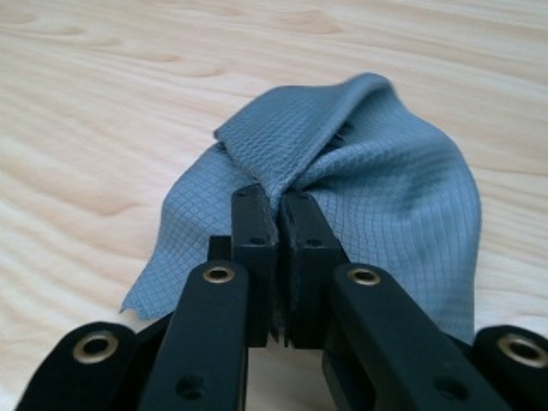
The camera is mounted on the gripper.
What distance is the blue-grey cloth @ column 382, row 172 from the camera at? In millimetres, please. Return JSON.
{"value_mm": 128}

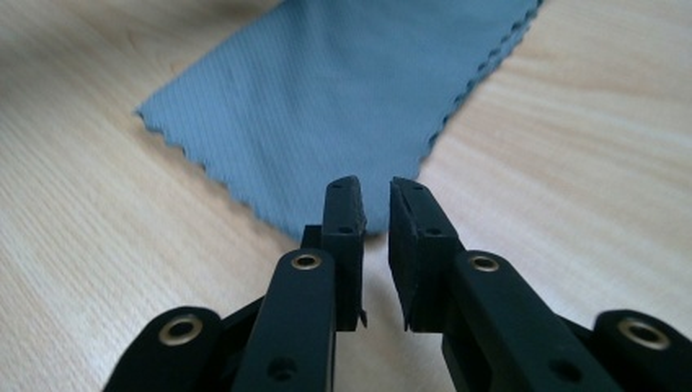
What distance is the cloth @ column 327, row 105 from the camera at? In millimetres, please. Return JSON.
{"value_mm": 168}

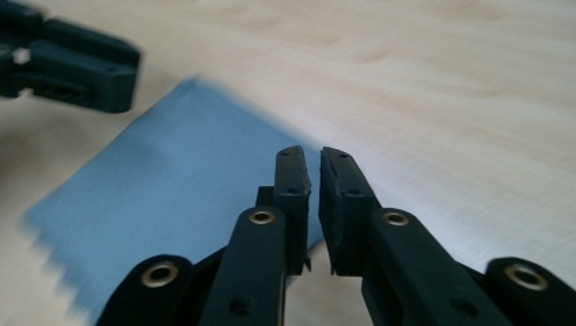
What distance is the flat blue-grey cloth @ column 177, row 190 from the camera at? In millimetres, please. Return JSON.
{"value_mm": 147}

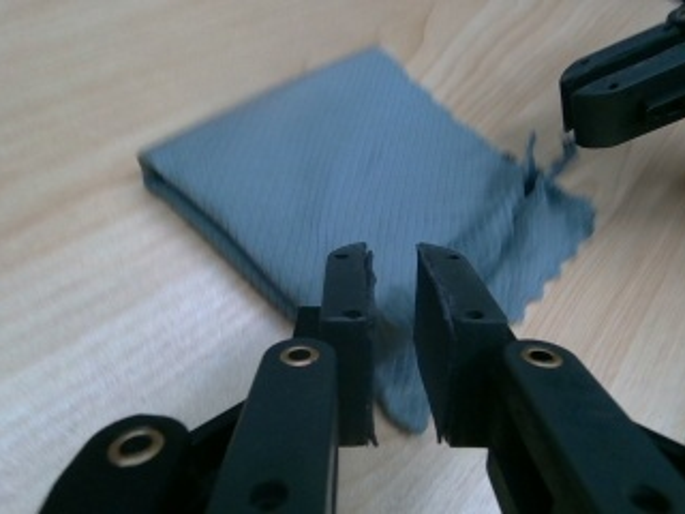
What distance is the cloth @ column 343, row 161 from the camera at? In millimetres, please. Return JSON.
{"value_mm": 174}

